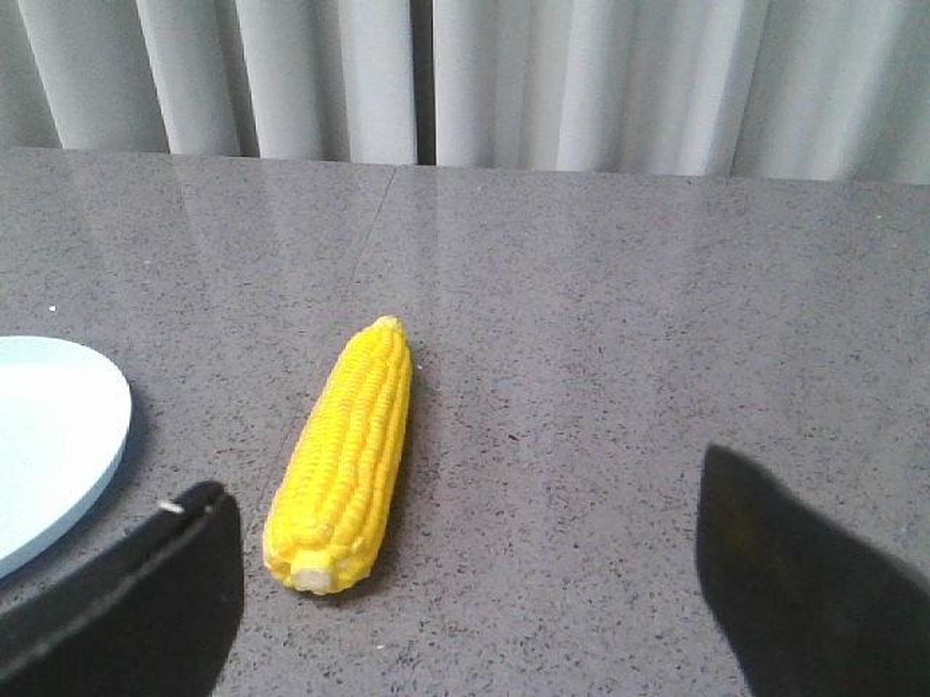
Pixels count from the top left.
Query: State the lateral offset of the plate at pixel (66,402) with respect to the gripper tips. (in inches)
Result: left 8.8 in
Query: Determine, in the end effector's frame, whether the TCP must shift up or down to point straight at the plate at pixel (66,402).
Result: down
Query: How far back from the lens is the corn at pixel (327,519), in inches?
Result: 11.4 in
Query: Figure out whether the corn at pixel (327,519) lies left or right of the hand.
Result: left
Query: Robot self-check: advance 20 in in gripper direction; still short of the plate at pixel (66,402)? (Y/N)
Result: N
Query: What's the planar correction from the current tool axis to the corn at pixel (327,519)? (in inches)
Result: left 2.3 in / down 4.0 in
